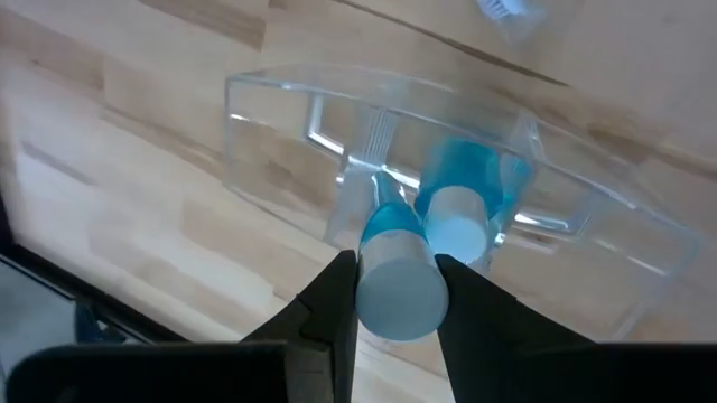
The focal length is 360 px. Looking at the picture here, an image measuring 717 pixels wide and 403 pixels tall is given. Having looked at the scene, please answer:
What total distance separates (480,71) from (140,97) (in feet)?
0.846

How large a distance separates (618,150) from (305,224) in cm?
18.6

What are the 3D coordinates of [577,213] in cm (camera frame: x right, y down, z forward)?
(10.6, 0.4, 17.7)

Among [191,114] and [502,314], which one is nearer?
[502,314]

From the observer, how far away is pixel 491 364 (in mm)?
66

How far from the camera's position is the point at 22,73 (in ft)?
1.130

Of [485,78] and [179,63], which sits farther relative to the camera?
[179,63]

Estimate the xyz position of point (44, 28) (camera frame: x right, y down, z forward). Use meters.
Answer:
(-0.270, -0.151, 0.306)

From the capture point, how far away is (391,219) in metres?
0.108

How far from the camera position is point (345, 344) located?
0.242ft

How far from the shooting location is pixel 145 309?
0.404 metres

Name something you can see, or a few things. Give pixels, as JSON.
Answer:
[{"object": "clear plastic holder", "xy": [280, 134]}]

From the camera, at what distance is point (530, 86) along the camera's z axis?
0.166 metres

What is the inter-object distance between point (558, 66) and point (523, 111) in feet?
0.076

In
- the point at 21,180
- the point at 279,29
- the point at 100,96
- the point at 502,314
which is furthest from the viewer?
the point at 21,180

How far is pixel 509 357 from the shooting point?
0.059 metres

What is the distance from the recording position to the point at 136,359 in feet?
0.115

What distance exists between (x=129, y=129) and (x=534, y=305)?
334 mm
